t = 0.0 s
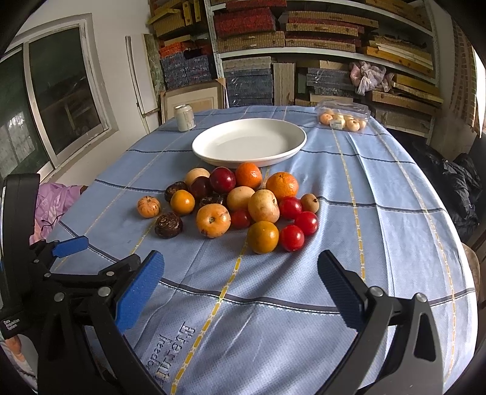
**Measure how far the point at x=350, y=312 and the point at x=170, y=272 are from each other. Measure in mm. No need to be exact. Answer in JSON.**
{"value_mm": 204}

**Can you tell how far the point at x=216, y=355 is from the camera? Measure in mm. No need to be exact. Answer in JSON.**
{"value_mm": 126}

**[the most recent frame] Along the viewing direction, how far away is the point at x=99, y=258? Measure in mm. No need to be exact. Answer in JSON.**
{"value_mm": 229}

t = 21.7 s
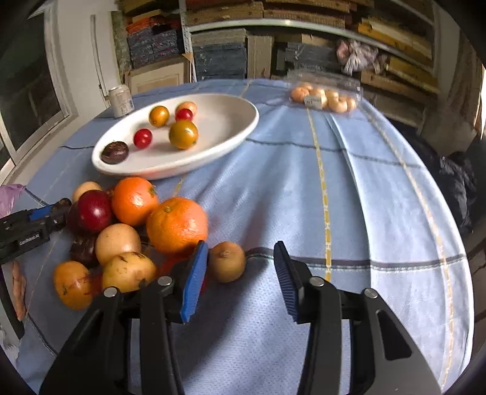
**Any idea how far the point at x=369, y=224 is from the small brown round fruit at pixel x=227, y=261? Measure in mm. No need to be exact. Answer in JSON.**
{"value_mm": 137}

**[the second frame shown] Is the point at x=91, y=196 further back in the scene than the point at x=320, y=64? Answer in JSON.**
{"value": false}

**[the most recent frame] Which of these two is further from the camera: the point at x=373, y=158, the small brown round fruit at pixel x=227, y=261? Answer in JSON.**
{"value": "point at x=373, y=158"}

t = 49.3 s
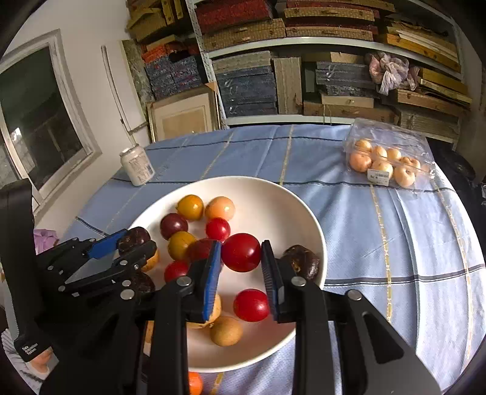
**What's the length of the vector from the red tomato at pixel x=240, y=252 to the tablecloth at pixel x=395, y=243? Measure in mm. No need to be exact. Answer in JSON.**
{"value_mm": 202}

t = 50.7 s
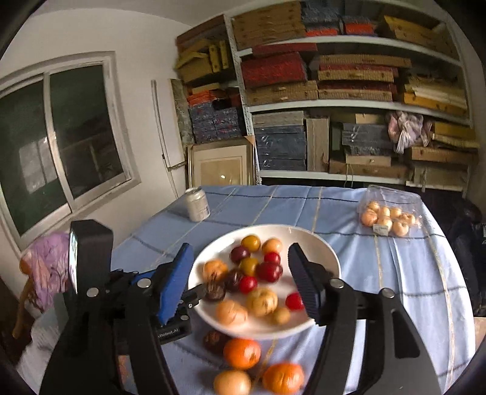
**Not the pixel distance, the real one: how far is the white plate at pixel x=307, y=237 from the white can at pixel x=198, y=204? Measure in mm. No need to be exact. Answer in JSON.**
{"value_mm": 305}

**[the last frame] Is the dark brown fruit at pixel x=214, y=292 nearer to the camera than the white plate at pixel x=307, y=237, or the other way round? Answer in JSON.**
{"value": "dark brown fruit"}

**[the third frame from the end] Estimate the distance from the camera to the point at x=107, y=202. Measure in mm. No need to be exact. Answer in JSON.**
{"value_mm": 137}

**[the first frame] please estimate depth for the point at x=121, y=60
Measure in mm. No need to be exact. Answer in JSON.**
{"value_mm": 968}

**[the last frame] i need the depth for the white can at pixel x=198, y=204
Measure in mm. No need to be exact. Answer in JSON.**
{"value_mm": 514}

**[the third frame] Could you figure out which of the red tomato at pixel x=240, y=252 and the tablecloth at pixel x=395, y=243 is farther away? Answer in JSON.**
{"value": "tablecloth"}

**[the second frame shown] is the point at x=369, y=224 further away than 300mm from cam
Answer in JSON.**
{"value": false}

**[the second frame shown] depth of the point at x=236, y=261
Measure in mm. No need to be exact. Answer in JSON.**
{"value_mm": 114}

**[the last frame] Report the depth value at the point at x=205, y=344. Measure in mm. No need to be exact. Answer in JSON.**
{"value_mm": 197}

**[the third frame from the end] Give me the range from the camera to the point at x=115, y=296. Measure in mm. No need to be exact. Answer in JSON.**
{"value_mm": 56}

